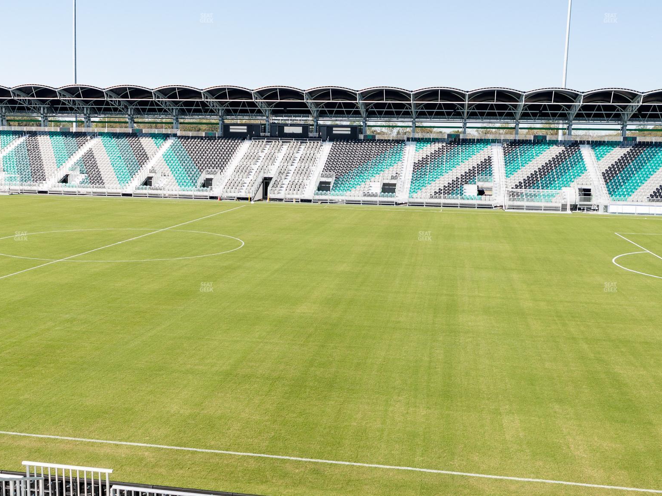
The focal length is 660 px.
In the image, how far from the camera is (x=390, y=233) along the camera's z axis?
3822 cm

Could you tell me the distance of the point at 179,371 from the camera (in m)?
14.3

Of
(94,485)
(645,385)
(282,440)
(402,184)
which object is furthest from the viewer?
(402,184)

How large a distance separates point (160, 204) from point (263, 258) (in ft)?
93.9

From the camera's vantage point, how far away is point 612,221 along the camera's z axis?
47.8 m

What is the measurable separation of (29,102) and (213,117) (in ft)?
68.0

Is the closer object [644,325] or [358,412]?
[358,412]

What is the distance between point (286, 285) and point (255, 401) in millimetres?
10347

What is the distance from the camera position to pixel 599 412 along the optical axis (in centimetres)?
1266

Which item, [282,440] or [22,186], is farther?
[22,186]

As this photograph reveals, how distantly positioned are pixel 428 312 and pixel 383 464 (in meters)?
9.78

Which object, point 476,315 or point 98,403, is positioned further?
point 476,315

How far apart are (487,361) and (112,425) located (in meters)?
8.45

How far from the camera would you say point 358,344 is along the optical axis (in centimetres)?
1653

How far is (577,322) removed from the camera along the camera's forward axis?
1911 centimetres

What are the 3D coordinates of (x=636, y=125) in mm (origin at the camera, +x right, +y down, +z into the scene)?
(30691, -12378, 67977)

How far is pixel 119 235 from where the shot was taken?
111 feet

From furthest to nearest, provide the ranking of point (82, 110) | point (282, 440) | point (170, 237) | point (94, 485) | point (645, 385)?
point (82, 110) > point (170, 237) > point (645, 385) > point (282, 440) > point (94, 485)

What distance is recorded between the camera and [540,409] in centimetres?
1273

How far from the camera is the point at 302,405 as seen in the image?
498 inches

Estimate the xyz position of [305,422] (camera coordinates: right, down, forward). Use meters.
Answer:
(-0.47, 3.13, 11.93)

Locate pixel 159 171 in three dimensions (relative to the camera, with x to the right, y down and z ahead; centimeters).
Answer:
(-1755, -783, 6746)

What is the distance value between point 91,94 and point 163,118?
9.01 m
